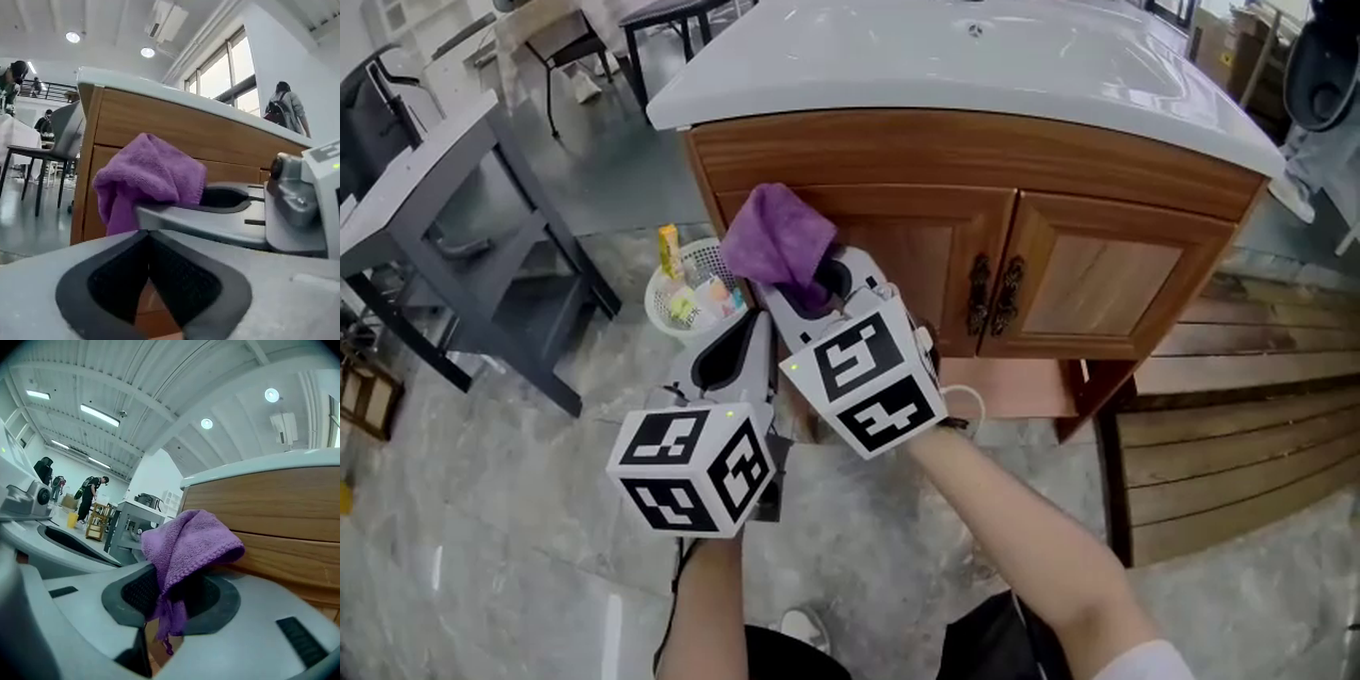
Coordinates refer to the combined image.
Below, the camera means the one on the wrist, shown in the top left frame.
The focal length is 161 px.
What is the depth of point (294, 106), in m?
1.274
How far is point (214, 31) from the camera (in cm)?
398.8
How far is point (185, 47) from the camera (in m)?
4.996
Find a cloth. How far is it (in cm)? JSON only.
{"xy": [143, 176], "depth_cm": 11.9}
